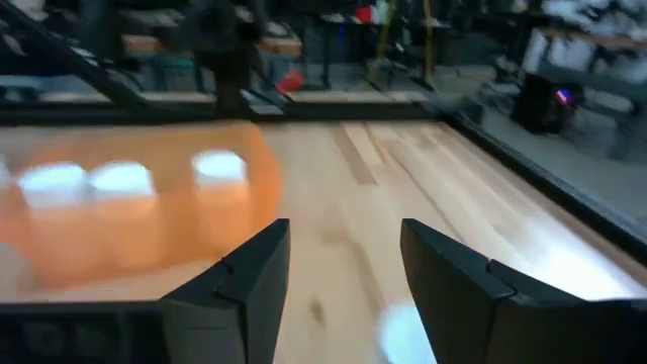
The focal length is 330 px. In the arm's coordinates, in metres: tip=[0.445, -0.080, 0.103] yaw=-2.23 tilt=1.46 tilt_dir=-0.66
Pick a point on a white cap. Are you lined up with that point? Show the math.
White cap: at (53, 183)
Going straight down, the gripper lands: below the image
Offset right in the image ≈ -0.189 m
Offset up in the image ≈ 0.102 m
Image right, in the arm's axes = (cos(yaw), sin(yaw)) = (cos(-2.23), sin(-2.23)) = (-0.612, -0.790)
Image up, in the arm's axes = (-sin(yaw), cos(yaw)) = (0.790, -0.612)
Move = offset right × image right + offset up × image up = -0.189 × (-0.612, -0.790) + 0.102 × (0.790, -0.612) = (0.196, 0.087) m
Goal = tip + move = (0.445, -0.080) + (0.196, 0.087) = (0.641, 0.007) m
Distance to move = √(0.196² + 0.087²) = 0.214 m
Lined up (within 0.02 m)? 0.214 ≥ 0.02, so no
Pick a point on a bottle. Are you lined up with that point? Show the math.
Bottle: at (223, 195)
Going straight down, the gripper lands: below the image
Offset right in the image ≈ -0.082 m
Offset up in the image ≈ 0.120 m
Image right, in the arm's axes = (cos(yaw), sin(yaw)) = (cos(-2.23), sin(-2.23)) = (-0.612, -0.790)
Image up, in the arm's axes = (-sin(yaw), cos(yaw)) = (0.790, -0.612)
Move = offset right × image right + offset up × image up = -0.082 × (-0.612, -0.790) + 0.120 × (0.790, -0.612) = (0.145, -0.009) m
Goal = tip + move = (0.445, -0.080) + (0.145, -0.009) = (0.590, -0.089) m
Distance to move = √(0.145² + (-0.009)²) = 0.145 m
Lined up (within 0.02 m)? 0.145 ≥ 0.02, so no
